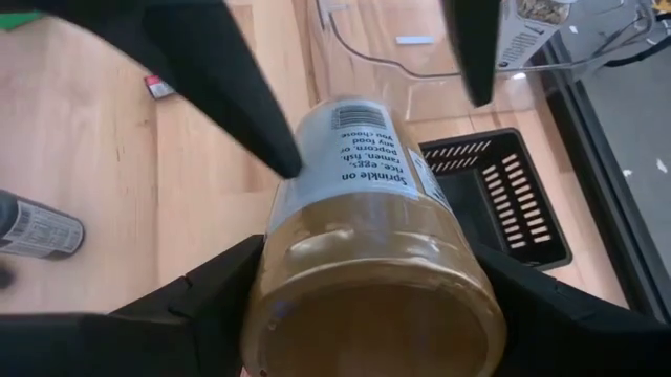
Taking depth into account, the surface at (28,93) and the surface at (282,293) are 13.9 in apart.
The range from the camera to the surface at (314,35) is 13.6 in.
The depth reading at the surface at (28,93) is 11.4 in.
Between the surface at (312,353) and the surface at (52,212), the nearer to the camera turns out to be the surface at (312,353).
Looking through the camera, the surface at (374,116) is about 4.5 in away.
